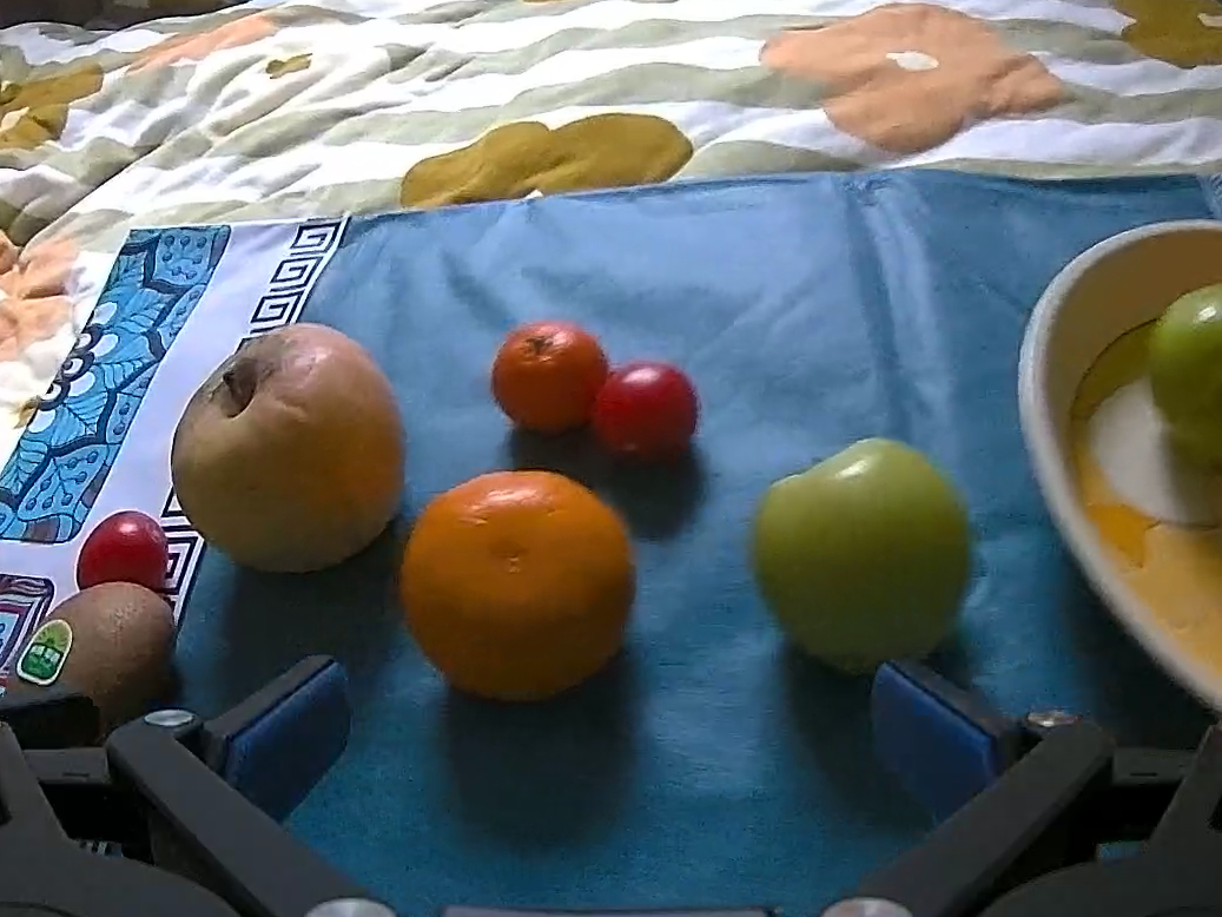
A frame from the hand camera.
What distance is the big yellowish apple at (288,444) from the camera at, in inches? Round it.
9 inches.
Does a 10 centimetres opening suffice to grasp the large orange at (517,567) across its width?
Yes.
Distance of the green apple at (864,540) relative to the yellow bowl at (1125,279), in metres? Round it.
0.15 metres.
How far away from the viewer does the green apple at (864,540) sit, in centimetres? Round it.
19 centimetres.
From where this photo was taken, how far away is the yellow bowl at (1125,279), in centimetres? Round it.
25 centimetres.
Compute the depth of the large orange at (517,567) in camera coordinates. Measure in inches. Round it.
8 inches.
